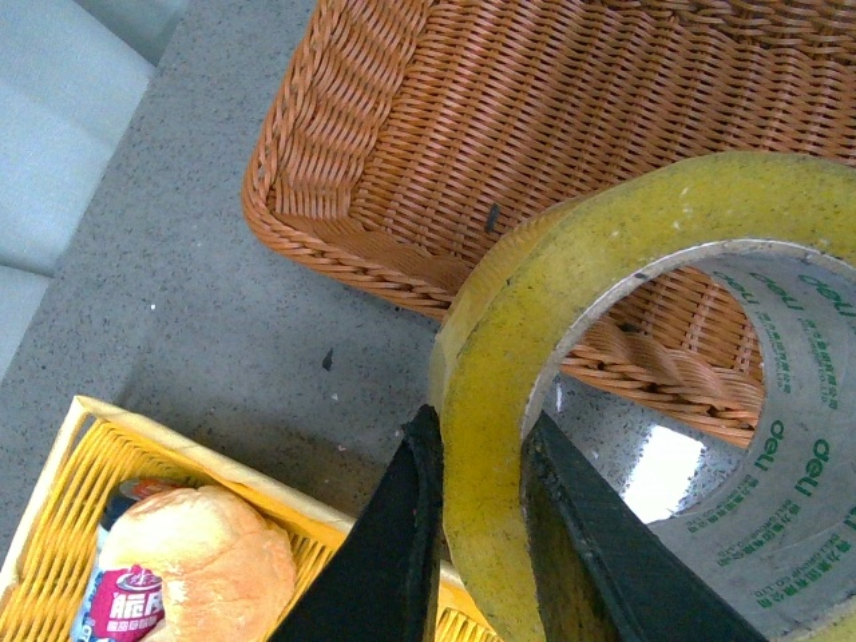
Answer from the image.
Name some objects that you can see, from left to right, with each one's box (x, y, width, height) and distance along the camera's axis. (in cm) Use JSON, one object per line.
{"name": "yellow plastic basket", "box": [0, 397, 499, 245], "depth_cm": 28.0}
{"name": "round bread bun", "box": [99, 487, 197, 155], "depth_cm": 24.2}
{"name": "brown wicker basket", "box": [242, 0, 614, 444], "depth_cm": 31.3}

